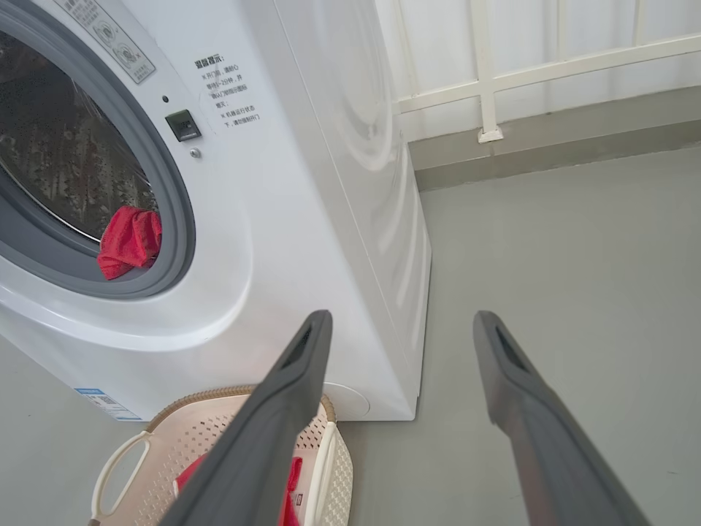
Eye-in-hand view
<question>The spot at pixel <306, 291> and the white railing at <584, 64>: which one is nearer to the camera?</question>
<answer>the spot at pixel <306, 291></answer>
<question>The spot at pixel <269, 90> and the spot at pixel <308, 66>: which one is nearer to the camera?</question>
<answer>the spot at pixel <269, 90></answer>
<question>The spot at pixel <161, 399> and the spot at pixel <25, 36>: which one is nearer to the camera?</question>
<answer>the spot at pixel <25, 36></answer>
